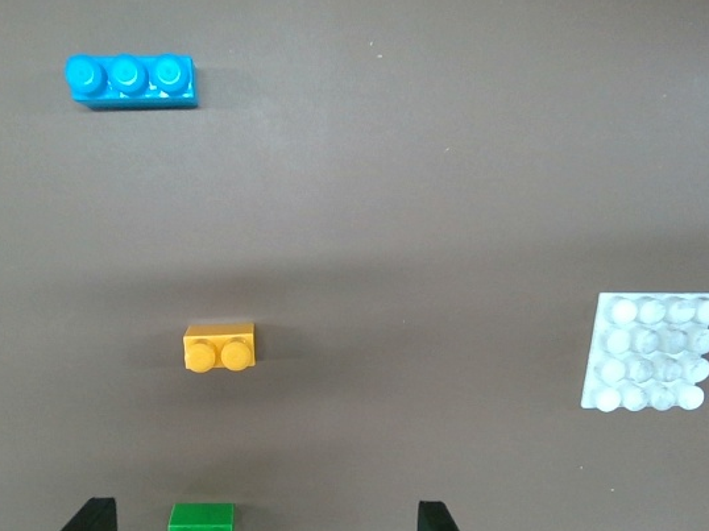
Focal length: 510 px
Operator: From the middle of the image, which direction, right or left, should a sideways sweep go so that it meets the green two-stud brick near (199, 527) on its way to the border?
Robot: Left.
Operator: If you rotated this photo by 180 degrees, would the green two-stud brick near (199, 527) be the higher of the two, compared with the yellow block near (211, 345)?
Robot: Yes.
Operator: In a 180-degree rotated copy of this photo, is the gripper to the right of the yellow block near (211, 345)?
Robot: No.
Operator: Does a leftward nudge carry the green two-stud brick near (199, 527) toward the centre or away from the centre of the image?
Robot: Away from the centre.
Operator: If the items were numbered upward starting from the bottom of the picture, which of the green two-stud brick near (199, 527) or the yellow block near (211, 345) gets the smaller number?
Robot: The green two-stud brick.
